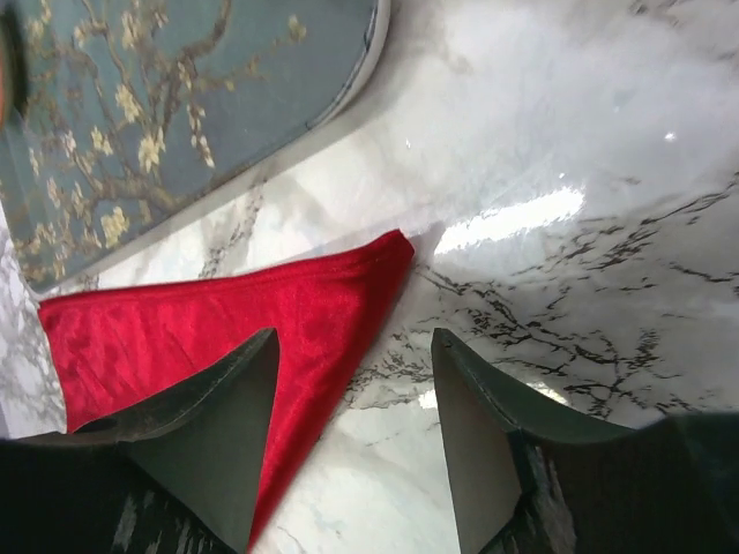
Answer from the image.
<question>What's the depth to the point at (299, 341)? Round it.</question>
<answer>The camera is 0.20 m from the point at (299, 341).</answer>
<question>Depth to the point at (582, 60), please. Round it.</question>
<answer>It's roughly 0.12 m from the lens.</answer>
<question>From this vantage point, how far off is the point at (717, 359)? Round it.</question>
<answer>It's about 0.11 m away.</answer>
<question>Depth reading at the point at (387, 111)? Round it.</question>
<answer>Maybe 0.16 m.</answer>
